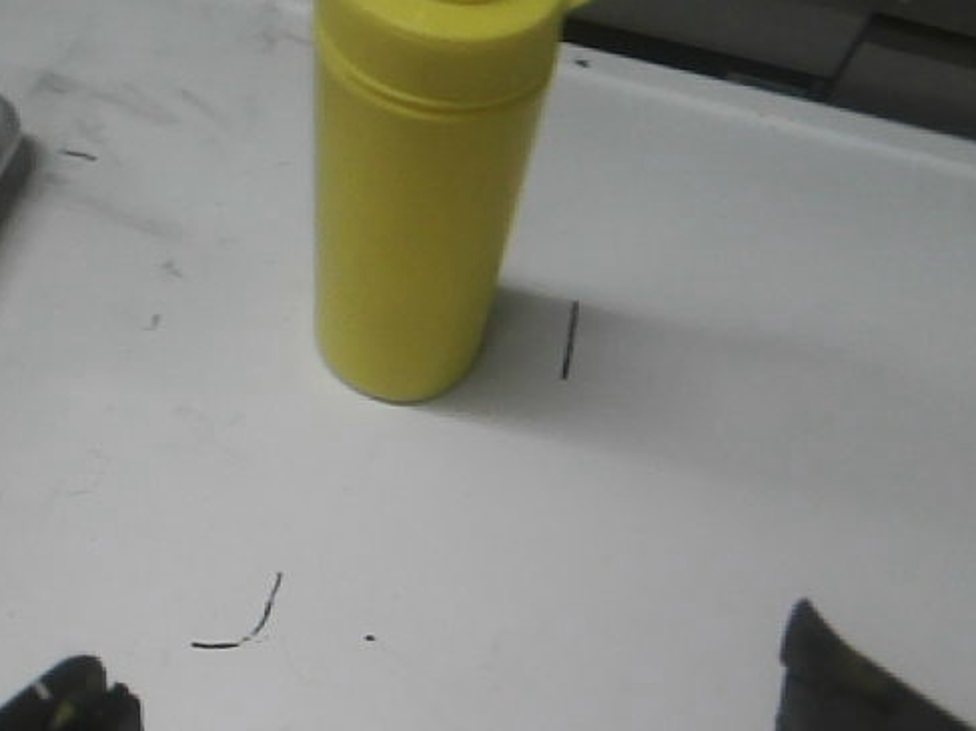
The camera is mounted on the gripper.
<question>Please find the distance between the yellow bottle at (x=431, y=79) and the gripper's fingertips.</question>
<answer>Close to 163 millimetres.</answer>
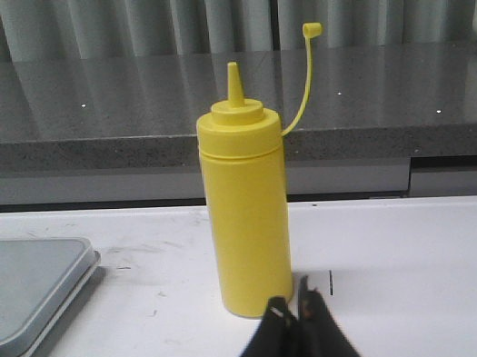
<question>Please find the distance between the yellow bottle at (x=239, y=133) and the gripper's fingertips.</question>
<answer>Close to 203 millimetres.</answer>
